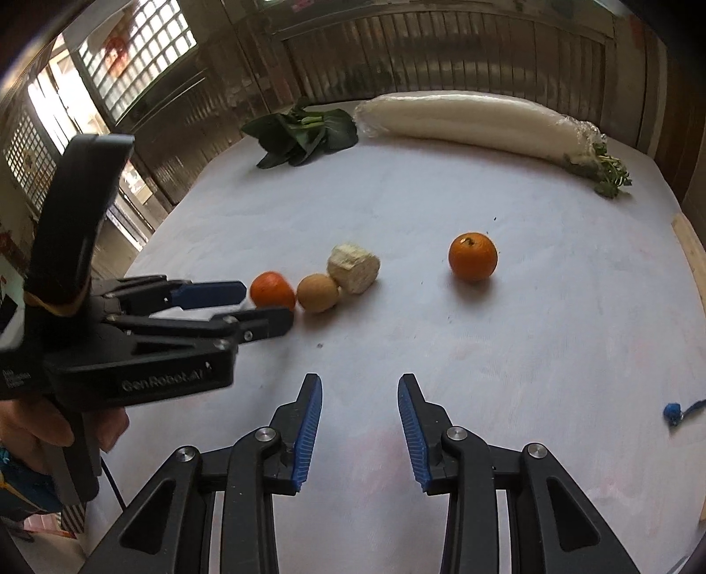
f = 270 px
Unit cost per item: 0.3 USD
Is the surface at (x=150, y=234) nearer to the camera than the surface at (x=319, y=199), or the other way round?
the surface at (x=319, y=199)
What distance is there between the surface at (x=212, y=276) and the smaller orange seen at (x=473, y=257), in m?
0.231m
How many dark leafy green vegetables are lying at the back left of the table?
There is one bunch of dark leafy greens there.
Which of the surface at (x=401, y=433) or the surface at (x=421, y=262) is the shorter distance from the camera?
the surface at (x=401, y=433)
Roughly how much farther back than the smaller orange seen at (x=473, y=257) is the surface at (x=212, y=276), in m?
0.092m
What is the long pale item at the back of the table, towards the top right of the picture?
It looks like a large white radish wrapped in clear plastic.
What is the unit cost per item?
0.3 USD
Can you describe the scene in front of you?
A white-covered table holds several pieces of produce, including leafy greens, a long white vegetable in plastic and some small round items. A hand at the left holds a black gripper that reaches towards a few of the items, while your own gripper jaws are open at the bottom of the view. Behind the table there are wooden-looking panels and a bright window with a lattice.
